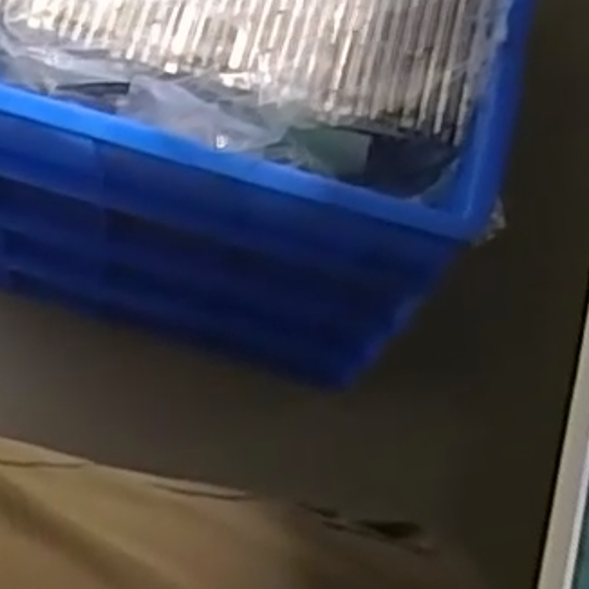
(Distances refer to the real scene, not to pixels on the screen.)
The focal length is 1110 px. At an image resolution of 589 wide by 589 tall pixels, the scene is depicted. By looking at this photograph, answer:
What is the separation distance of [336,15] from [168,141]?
0.495 feet

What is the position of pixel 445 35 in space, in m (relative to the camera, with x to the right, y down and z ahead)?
(0.097, -0.167, 0.714)

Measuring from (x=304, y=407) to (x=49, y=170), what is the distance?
413 mm

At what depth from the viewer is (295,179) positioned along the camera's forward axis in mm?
687

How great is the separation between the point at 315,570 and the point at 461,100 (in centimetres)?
38.8

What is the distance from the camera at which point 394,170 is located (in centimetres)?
75.5

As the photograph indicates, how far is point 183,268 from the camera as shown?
2.890ft

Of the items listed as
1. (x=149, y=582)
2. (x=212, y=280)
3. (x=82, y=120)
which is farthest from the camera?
(x=212, y=280)

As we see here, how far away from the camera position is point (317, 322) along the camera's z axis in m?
0.923

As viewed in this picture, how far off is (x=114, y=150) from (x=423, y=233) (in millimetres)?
203

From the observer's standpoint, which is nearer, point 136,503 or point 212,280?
point 136,503

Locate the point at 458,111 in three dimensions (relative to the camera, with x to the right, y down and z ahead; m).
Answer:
(0.107, -0.121, 0.737)

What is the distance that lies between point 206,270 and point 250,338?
0.479ft

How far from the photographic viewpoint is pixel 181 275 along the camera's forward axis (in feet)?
2.936

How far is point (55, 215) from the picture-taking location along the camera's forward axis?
835 mm

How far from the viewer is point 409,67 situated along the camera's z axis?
71.9 centimetres

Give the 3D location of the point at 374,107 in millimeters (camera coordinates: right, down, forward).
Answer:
(52, -121, 721)

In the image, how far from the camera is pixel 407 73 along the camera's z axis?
719mm

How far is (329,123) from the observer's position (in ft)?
2.351

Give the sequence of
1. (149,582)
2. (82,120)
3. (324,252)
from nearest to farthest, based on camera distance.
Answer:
(149,582), (82,120), (324,252)

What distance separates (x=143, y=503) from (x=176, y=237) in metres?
0.399

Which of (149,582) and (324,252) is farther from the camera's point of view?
(324,252)

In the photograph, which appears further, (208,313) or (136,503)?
(208,313)
